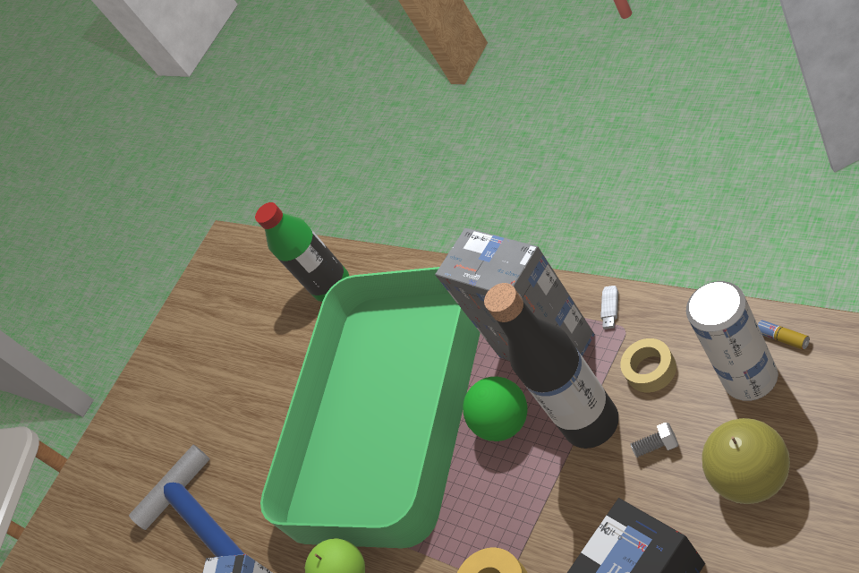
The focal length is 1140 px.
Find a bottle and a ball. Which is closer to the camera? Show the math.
Bottle: at (553, 371), depth ~ 103.4 cm
Ball: at (495, 408), depth ~ 114.2 cm
Compare the depths: 103.4 < 114.2
Closer to the camera: bottle
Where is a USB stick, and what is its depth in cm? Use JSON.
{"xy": [609, 306], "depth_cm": 121.4}
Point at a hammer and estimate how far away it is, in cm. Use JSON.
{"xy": [184, 504], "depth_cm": 130.8}
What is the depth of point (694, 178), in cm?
229.1
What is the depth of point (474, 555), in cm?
110.4
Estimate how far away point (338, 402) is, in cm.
132.0
